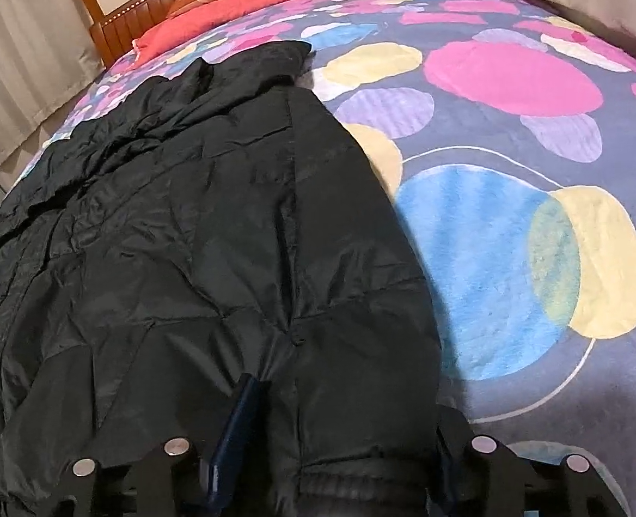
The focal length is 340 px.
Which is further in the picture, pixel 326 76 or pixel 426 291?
pixel 326 76

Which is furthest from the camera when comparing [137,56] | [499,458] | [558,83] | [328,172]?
[137,56]

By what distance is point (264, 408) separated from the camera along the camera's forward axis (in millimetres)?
103

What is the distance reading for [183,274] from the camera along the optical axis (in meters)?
0.151

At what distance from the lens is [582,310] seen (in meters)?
0.107

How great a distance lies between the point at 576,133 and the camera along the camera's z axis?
0.529ft

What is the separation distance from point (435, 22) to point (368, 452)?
50.2 centimetres

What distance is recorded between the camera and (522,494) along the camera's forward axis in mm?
48

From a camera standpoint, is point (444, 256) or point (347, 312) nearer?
point (347, 312)

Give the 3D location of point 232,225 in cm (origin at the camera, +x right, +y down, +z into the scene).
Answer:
(-4.1, -1.6, 15.7)

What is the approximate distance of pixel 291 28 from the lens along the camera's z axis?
0.524 metres

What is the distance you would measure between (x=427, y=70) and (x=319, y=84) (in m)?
0.099

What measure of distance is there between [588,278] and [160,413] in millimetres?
189

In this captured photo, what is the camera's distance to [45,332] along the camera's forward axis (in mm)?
160

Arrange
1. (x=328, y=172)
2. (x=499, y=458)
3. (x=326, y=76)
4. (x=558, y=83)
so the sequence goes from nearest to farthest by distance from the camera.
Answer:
(x=499, y=458), (x=328, y=172), (x=558, y=83), (x=326, y=76)

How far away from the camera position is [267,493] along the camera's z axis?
83mm

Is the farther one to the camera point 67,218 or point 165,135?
point 165,135

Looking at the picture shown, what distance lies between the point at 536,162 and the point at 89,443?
0.888 feet

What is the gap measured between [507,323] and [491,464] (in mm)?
70

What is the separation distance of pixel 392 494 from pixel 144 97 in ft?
1.477

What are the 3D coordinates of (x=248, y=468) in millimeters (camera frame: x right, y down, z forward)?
(-23, 65, 89)

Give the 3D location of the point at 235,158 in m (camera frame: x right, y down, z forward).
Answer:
(-0.049, -0.061, 0.192)

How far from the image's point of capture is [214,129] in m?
0.230
